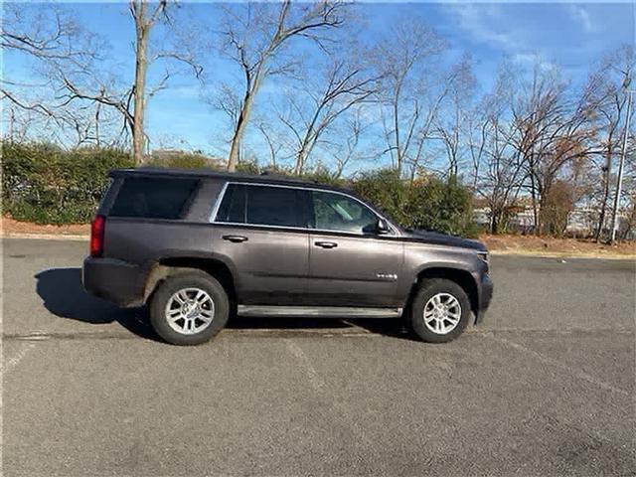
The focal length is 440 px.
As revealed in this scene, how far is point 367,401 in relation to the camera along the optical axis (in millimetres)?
3719

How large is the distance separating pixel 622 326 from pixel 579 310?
847 millimetres

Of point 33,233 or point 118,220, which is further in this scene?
point 33,233

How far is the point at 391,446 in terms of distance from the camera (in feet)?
10.1

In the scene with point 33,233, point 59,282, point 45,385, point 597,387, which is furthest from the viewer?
point 33,233

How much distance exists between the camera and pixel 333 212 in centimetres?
520

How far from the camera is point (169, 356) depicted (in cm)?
443

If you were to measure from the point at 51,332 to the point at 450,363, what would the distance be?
4428 millimetres

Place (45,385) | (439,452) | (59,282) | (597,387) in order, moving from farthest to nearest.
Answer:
(59,282) > (597,387) > (45,385) > (439,452)

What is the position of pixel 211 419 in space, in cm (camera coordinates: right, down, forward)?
(-80, 136, 328)

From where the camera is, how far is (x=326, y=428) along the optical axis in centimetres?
326

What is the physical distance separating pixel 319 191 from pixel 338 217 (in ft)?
1.25

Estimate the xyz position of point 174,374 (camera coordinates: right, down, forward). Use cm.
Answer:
(-132, 124, 403)

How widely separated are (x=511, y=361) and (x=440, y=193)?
463 inches

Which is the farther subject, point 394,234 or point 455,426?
point 394,234

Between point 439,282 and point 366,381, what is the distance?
69.9 inches

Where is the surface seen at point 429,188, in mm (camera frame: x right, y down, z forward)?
(4089, -1835, 16062)

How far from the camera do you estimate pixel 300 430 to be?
3.22 meters

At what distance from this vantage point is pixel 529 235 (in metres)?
18.7

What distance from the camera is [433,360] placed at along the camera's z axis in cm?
476

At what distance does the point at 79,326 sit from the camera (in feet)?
17.0

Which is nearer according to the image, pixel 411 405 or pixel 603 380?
pixel 411 405

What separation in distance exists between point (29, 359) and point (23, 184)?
12.9 meters
